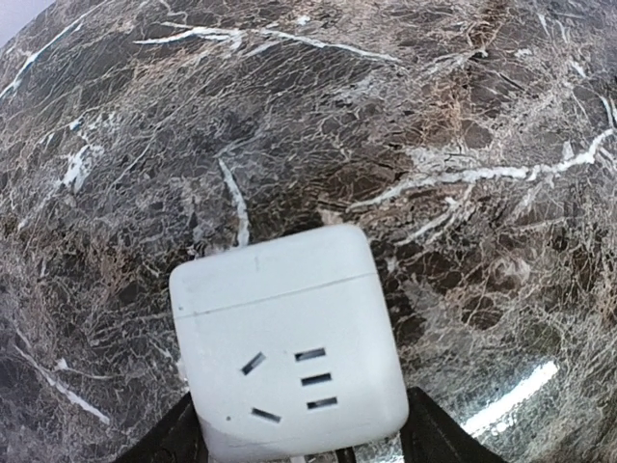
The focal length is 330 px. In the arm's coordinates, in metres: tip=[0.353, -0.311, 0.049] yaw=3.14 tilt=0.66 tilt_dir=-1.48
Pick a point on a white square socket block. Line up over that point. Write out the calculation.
White square socket block: at (283, 328)
Going straight down, the gripper lands at: (308, 408)
Error right in the picture ≈ -0.004 m
Error up in the picture ≈ 0.027 m
Picture right, in the arm's axes = (cos(yaw), sin(yaw)) = (cos(3.14), sin(3.14)) = (-1.000, 0.002)
Picture up, in the arm's axes = (-sin(yaw), cos(yaw)) = (-0.002, -1.000)
Move = error right · picture right + error up · picture up = -0.004 · (-1.000, 0.002) + 0.027 · (-0.002, -1.000) = (0.004, -0.027) m
Goal = tip + move = (0.353, -0.311) + (0.004, -0.027) = (0.357, -0.338) m
Length of the move = √(0.004² + (-0.027)²) = 0.027 m
Lined up to begin with (within 0.02 m)? 0.027 ≥ 0.02, so no
